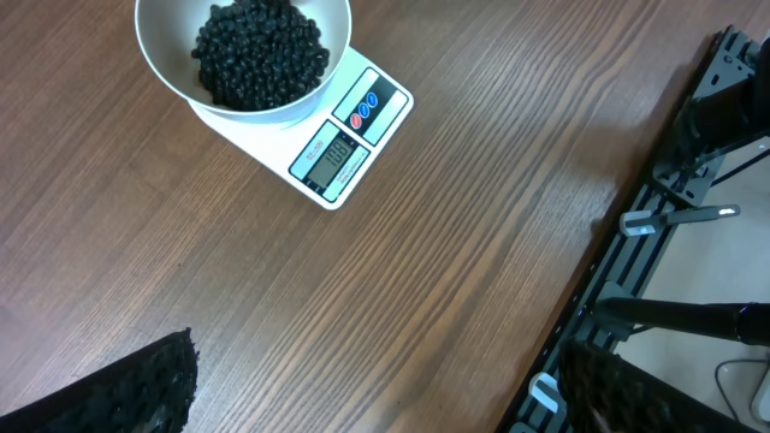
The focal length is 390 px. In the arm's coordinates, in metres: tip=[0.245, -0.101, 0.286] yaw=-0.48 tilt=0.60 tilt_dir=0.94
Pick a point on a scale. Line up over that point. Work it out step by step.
Scale: pixel (319, 152)
Going straight down, the gripper lands at: (352, 293)
Offset right in the image ≈ -0.036 m
Offset up in the image ≈ 0.137 m
Image right, in the arm's axes = (cos(yaw), sin(yaw)) = (cos(-0.48), sin(-0.48)) = (0.887, -0.462)
Image up, in the arm's axes = (-sin(yaw), cos(yaw)) = (0.462, 0.887)
Move = offset right × image right + offset up × image up = -0.036 × (0.887, -0.462) + 0.137 × (0.462, 0.887) = (0.031, 0.138) m
New position = tip + move = (0.245, -0.101) + (0.031, 0.138) = (0.276, 0.037) m
Length of the move = √(0.031² + 0.138²) = 0.141 m
Lined up before the move (within 0.02 m)? 0.141 ≥ 0.02, so no
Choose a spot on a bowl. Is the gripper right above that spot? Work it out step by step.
Bowl: pixel (170, 19)
Going straight down, the gripper lands at: (352, 293)
Offset right in the image ≈ -0.163 m
Offset up in the image ≈ 0.232 m
Image right, in the arm's axes = (cos(yaw), sin(yaw)) = (cos(-0.48), sin(-0.48)) = (0.887, -0.462)
Image up, in the arm's axes = (-sin(yaw), cos(yaw)) = (0.462, 0.887)
Move = offset right × image right + offset up × image up = -0.163 × (0.887, -0.462) + 0.232 × (0.462, 0.887) = (-0.037, 0.281) m
New position = tip + move = (0.245, -0.101) + (-0.037, 0.281) = (0.208, 0.180) m
Length of the move = √((-0.037)² + 0.281²) = 0.283 m
Lined up (within 0.02 m)? 0.283 ≥ 0.02, so no
